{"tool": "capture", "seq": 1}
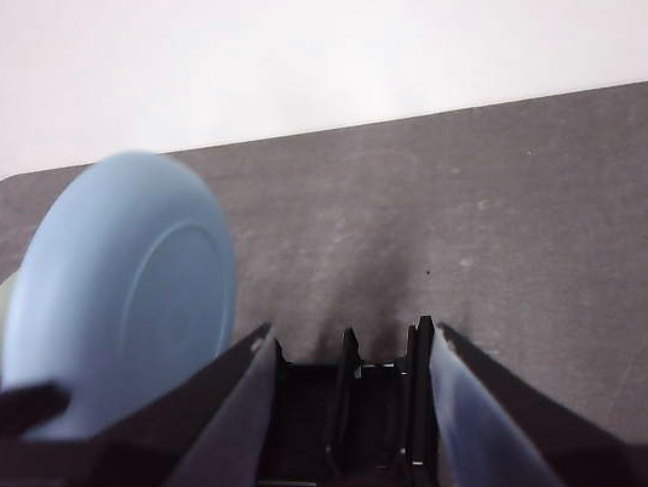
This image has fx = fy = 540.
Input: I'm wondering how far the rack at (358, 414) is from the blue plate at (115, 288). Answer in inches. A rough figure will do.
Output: Around 10 in
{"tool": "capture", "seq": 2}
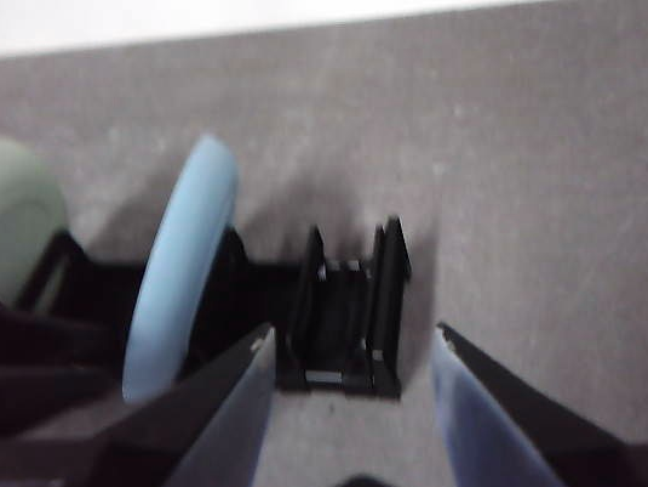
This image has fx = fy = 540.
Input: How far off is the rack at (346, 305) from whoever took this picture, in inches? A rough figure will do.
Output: Around 18 in
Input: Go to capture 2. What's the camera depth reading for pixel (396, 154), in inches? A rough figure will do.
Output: Around 22 in
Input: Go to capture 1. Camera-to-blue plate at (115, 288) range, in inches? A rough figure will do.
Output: Around 11 in
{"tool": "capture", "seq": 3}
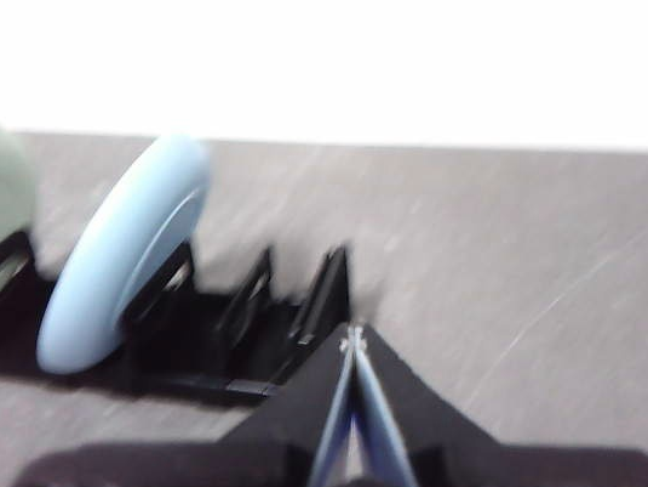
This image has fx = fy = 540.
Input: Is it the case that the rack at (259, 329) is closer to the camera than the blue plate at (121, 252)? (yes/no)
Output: No
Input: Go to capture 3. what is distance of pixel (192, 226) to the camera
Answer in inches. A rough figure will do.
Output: Around 19 in
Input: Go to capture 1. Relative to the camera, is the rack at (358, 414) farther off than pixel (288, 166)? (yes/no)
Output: No
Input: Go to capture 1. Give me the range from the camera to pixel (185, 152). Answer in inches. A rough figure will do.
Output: Around 34 in
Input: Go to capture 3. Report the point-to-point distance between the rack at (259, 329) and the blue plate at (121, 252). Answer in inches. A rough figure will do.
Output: Around 6 in
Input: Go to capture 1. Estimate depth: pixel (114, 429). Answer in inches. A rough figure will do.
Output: Around 3 in
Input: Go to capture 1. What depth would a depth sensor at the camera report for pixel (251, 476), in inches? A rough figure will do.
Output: Around 4 in
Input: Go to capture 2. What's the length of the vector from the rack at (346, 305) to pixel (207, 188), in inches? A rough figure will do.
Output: Around 7 in
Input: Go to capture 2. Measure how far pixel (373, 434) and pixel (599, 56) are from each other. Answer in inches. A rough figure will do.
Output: Around 18 in
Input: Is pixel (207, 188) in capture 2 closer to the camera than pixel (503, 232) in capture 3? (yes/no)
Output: Yes
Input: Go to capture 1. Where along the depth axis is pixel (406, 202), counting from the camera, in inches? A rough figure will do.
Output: Around 25 in
